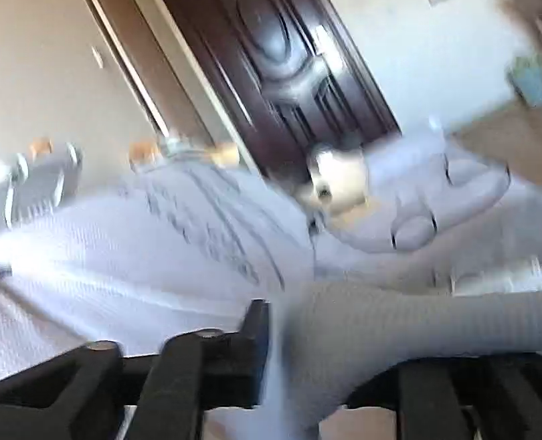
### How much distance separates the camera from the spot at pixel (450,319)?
0.09 m.

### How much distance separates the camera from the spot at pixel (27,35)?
1.32 m.

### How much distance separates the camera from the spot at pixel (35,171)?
0.78 m.

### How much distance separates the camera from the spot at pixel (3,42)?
1.17 m.

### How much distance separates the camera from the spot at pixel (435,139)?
1.83 m.

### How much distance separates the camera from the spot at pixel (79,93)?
1.52 m.

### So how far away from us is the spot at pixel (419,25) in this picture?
3.22 m.

